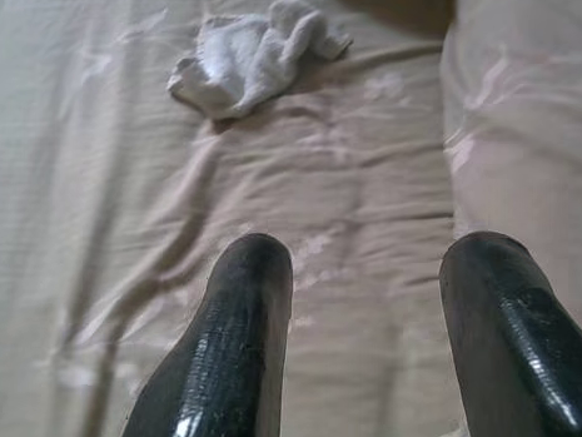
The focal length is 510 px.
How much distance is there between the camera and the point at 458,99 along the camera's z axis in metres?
0.43

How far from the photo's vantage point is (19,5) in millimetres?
701

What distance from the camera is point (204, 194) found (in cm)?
48.2

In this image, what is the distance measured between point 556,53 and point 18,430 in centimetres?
48.0

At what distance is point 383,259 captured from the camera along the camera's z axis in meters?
0.42

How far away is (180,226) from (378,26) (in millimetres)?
328

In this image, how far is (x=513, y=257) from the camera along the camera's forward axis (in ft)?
0.27

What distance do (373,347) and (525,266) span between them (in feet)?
1.00

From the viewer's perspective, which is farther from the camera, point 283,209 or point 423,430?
point 283,209

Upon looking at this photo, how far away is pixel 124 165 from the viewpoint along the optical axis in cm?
51.3

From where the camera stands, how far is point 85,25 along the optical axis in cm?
65.9

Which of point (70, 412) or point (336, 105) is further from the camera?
point (336, 105)

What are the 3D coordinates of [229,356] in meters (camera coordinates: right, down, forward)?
(-0.008, 0.017, 0.062)

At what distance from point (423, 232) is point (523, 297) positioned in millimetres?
366

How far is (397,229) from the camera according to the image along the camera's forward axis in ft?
1.43

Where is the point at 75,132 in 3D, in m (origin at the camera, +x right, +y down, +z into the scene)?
(-0.225, -0.090, 0.551)

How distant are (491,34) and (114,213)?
0.37m

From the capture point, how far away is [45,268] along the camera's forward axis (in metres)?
0.45

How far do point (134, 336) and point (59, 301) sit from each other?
0.252ft

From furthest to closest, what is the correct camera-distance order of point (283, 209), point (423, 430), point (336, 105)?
point (336, 105), point (283, 209), point (423, 430)

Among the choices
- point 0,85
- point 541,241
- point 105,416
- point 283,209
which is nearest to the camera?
point 541,241

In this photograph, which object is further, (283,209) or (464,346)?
(283,209)

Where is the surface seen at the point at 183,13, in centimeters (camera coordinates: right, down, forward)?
(-13.4, -25.5, 65.0)
